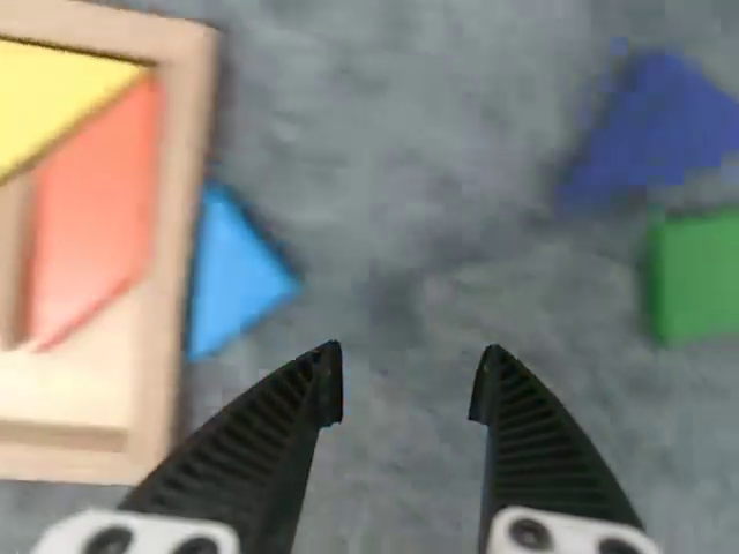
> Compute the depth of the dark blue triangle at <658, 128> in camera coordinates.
Its depth is about 14.8 cm.
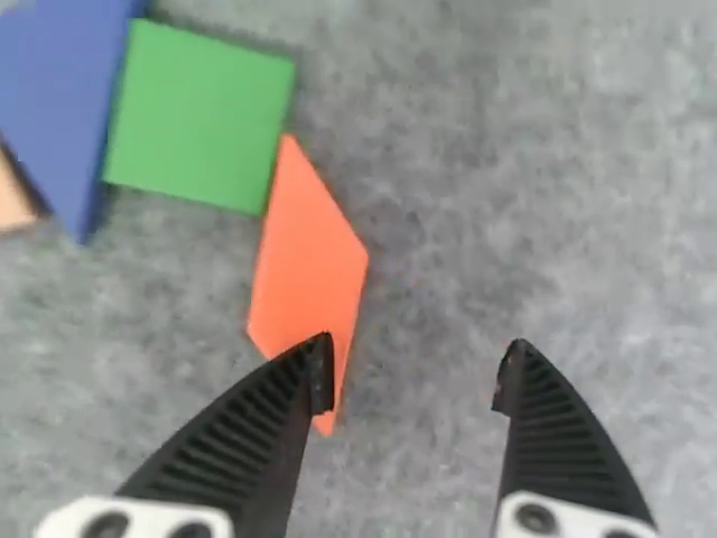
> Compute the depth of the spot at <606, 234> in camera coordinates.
Its depth is about 13.9 cm.
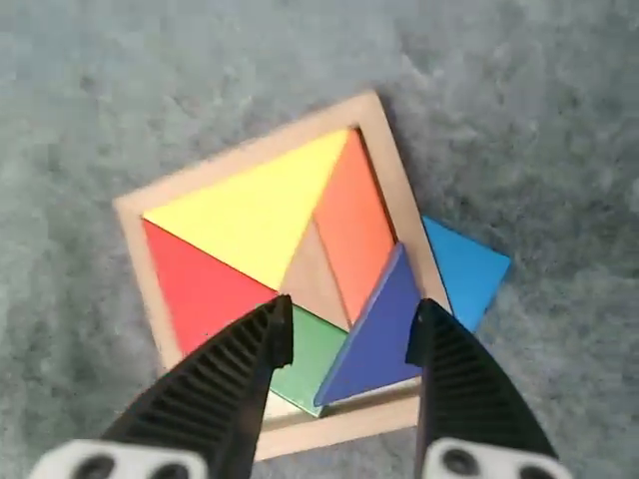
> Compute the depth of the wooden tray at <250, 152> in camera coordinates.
Its depth is about 18.9 cm.
